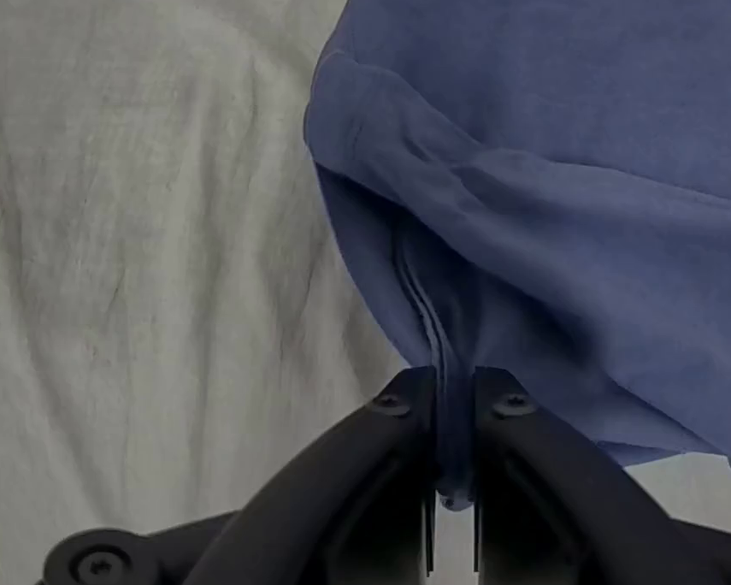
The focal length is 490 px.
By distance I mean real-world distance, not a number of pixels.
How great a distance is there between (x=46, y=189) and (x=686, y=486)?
304mm

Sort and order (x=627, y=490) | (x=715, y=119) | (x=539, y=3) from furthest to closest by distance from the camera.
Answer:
(x=539, y=3) > (x=715, y=119) > (x=627, y=490)

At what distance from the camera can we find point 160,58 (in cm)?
21.7

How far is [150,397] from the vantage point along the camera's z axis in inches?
7.09

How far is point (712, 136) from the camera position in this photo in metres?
0.18

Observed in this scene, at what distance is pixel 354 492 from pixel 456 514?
106mm

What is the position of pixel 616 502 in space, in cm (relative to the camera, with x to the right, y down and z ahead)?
(3.5, 3.4, 6.3)

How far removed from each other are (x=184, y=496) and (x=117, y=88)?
0.19 metres

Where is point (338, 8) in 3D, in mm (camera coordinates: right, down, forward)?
(-18, -141, 216)

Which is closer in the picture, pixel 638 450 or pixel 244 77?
pixel 638 450

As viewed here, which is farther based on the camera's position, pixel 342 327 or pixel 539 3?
pixel 539 3

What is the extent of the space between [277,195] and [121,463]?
12.6 centimetres

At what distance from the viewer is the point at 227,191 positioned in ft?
0.65

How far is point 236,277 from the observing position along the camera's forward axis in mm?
189

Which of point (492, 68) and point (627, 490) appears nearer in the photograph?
point (627, 490)

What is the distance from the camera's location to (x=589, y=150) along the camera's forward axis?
184mm

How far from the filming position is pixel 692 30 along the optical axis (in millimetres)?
194

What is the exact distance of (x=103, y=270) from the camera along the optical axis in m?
0.19

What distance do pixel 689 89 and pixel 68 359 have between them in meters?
0.31

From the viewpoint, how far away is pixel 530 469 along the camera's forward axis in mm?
73

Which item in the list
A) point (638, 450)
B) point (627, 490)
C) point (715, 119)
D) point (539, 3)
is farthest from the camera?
point (539, 3)

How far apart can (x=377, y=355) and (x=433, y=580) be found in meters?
0.09

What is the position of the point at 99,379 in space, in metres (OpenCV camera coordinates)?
(-0.108, 0.040, 0.183)
